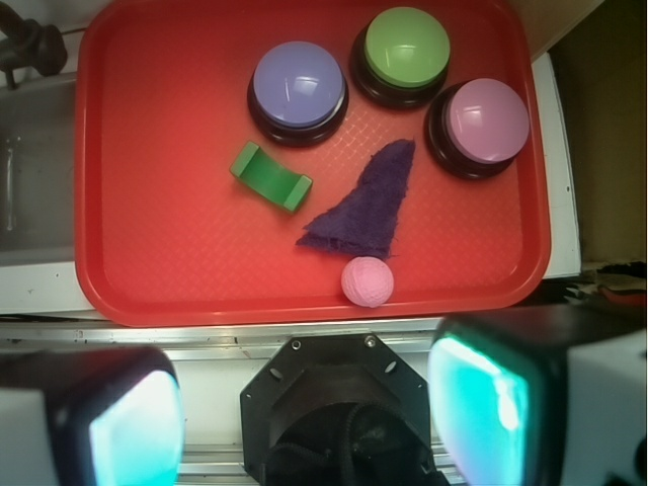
Input: Tell me if the spot at (266,398) is beyond 6 inches from the camera.
Output: Yep.
Input: Tell me the distance from the viewpoint to the spot at (386,28). Use inches. Just the number.
Output: 11.0
Input: I want to know how far the spot at (427,213) is from the camera. Use inches. Just the number.
Output: 12.0
Input: Report the depth value at the spot at (453,295). Use inches. Just the number.
Output: 11.6
Input: Could you check if the spot at (418,99) is closer to the camera than 21 inches?
Output: Yep.
Input: How far does the camera sit from the spot at (304,54)? Use inches. Just the number.
Output: 10.8
Input: does the camera sit more than 7.5 inches from the spot at (265,81)
Output: Yep.
Input: Estimate the real-world distance between the spot at (453,295) and the spot at (386,28). Use inches. Just the number.
Output: 9.5
